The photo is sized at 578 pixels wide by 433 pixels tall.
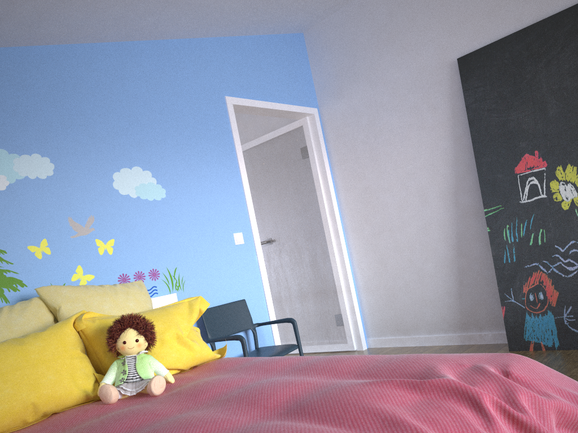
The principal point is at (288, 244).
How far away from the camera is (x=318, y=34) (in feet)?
14.1

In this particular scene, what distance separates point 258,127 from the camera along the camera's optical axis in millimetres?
4936

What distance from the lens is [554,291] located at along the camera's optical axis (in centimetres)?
306

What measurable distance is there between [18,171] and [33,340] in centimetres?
107

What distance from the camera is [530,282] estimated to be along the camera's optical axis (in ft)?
10.4

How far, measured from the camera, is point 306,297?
4.56 m

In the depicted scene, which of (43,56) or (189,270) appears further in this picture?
(189,270)

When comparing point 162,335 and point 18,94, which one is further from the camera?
point 18,94

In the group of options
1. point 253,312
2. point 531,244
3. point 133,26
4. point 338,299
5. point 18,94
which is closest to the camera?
point 18,94

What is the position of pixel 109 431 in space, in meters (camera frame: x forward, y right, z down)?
(1.45, -0.52, 0.54)

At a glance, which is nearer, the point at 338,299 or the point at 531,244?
the point at 531,244

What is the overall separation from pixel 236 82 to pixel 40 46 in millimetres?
1401

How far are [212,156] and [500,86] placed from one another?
6.45ft

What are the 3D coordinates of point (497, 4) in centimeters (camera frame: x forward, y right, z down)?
(329, 137, -158)

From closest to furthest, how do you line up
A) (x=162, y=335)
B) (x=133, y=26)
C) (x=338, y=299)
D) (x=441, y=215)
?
(x=162, y=335) → (x=133, y=26) → (x=441, y=215) → (x=338, y=299)

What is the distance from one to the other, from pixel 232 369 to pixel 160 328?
1.19ft

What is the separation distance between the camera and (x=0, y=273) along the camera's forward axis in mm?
2396

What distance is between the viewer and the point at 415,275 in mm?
3928

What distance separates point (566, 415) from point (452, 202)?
2.54 meters

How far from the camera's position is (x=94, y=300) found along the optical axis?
92.6 inches

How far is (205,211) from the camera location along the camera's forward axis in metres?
3.33

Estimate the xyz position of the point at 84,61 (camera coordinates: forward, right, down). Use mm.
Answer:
(2898, -1183, -1061)

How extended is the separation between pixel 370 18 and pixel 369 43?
0.19 metres
